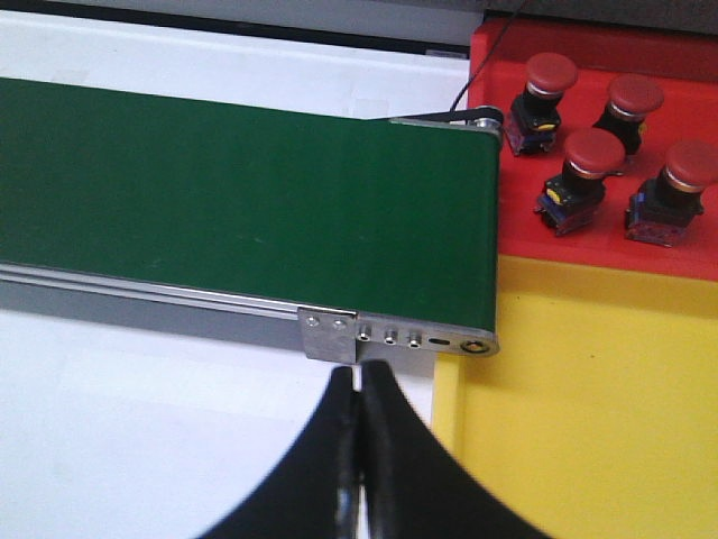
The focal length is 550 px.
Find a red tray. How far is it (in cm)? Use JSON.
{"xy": [681, 62], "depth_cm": 49.8}
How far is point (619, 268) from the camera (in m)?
0.370
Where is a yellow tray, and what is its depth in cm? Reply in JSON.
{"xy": [587, 426], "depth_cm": 34.3}
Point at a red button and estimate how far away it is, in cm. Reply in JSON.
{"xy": [552, 72], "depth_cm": 40.7}
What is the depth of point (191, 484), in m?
0.327
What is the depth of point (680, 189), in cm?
36.4
